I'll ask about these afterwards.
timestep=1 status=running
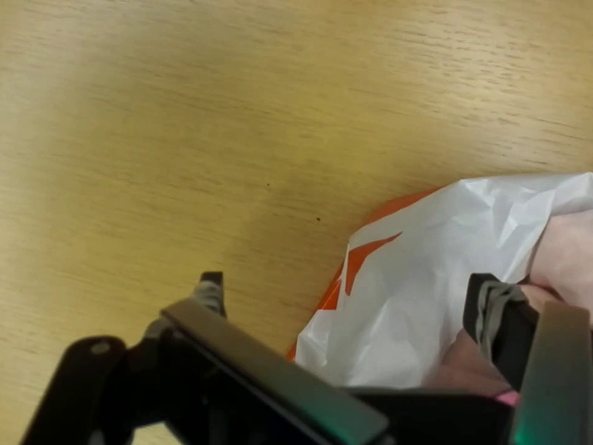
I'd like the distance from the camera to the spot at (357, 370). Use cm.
17.4 cm.
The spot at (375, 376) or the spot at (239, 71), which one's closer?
The spot at (375, 376).
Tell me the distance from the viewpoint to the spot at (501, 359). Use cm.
14.6 cm.
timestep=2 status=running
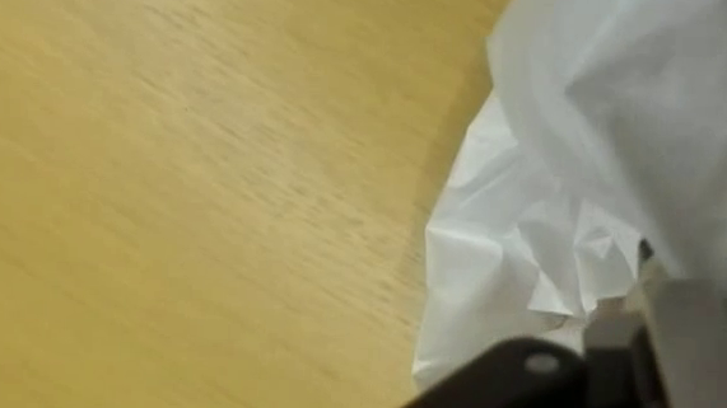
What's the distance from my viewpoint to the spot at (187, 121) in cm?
36.2 cm.
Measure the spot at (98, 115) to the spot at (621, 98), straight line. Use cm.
29.0 cm.
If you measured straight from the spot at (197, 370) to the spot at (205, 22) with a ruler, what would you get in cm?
15.5 cm.
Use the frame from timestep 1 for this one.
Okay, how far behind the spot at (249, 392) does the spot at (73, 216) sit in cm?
17.7 cm.
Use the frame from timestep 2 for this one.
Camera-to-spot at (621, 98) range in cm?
12.2 cm.
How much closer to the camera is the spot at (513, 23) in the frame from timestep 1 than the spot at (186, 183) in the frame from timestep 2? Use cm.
13.8 cm.
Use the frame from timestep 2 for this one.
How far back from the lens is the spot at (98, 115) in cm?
37.9 cm.
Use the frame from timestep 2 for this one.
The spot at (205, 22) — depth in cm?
34.0 cm.
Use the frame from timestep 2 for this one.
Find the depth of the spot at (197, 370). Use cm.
41.7 cm.
